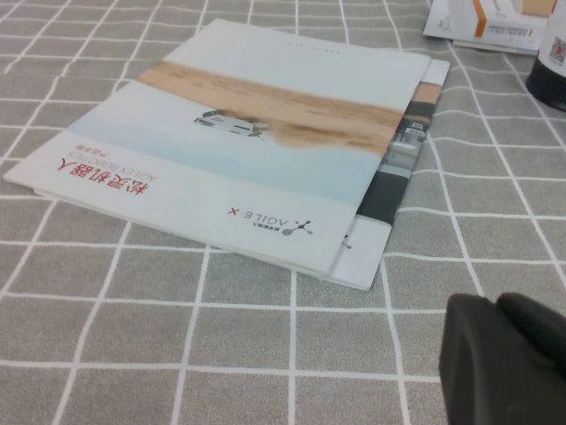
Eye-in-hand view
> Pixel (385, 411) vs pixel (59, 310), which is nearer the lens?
Pixel (385, 411)
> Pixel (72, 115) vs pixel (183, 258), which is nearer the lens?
Pixel (183, 258)
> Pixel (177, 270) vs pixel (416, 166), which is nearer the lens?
Pixel (177, 270)
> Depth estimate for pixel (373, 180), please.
13.3 inches
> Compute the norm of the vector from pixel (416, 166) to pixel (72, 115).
10.1 inches
